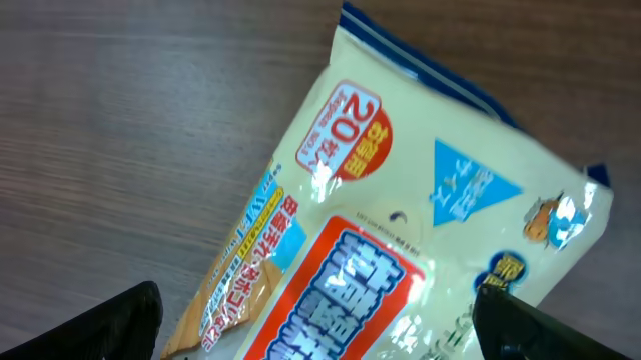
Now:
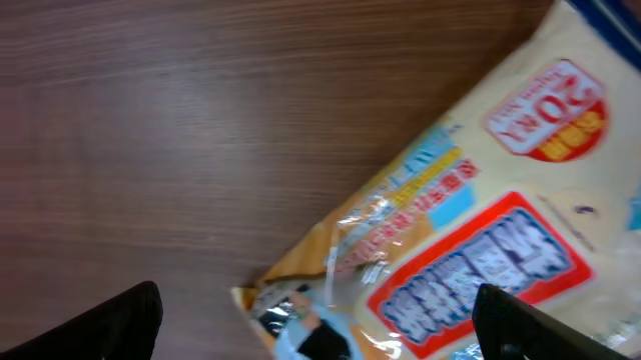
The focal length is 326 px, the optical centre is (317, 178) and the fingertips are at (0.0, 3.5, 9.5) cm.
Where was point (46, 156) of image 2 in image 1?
[49, 117]
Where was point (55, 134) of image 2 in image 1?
[62, 93]
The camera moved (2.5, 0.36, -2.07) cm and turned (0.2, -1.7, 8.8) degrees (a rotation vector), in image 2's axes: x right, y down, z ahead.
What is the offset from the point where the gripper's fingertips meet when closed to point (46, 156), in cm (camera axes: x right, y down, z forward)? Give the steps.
In image 1: (49, 117)
Lens distortion: small
Without the rotation = (49, 117) rotated by (-0.2, 1.7, -8.8) degrees = (59, 160)
Parallax in x = 59 - 46 = 13 px
Pixels from centre = 59 - 317 = -258 px
Depth = (focal length * move right - pixels from centre * move ahead) / parallax = (326 * 2.5 - (-258) * (-2.07)) / 13 = (815 - 534.06) / 13 = 280.94 / 13 = 21.6 cm
Right of the camera ~ -18.2 cm
Down from the camera ~ -1.5 cm
Offset = (right, down, depth) - fingertips = (-18.2, -1.5, 21.6) - (0.0, 3.5, 9.5) = (-18.2, -5.0, 12.1) cm
Between the fingers? no
